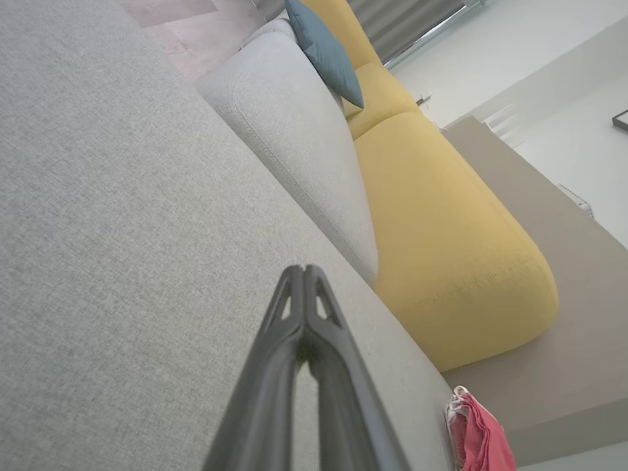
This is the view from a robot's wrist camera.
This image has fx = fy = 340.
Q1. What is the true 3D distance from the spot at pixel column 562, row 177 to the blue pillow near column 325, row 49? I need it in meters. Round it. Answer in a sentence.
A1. The vector from the spot at pixel column 562, row 177 to the blue pillow near column 325, row 49 has a length of 1.2 metres.

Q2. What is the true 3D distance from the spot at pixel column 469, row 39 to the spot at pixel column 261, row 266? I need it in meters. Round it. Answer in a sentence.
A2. The vector from the spot at pixel column 469, row 39 to the spot at pixel column 261, row 266 has a length of 3.0 metres.

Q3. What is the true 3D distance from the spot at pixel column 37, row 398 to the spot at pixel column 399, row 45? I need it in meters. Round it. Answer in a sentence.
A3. The vector from the spot at pixel column 37, row 398 to the spot at pixel column 399, row 45 has a length of 3.9 metres.

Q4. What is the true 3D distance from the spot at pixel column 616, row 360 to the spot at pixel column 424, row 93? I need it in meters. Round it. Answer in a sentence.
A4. The vector from the spot at pixel column 616, row 360 to the spot at pixel column 424, row 93 has a length of 2.1 metres.

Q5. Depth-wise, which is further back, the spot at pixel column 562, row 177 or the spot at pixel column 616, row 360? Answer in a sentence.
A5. Of the pair the spot at pixel column 562, row 177 and the spot at pixel column 616, row 360, the one farther out is the spot at pixel column 562, row 177.

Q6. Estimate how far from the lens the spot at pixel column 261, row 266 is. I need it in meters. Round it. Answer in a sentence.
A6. Looking through the camera, the spot at pixel column 261, row 266 is about 0.3 metres away.

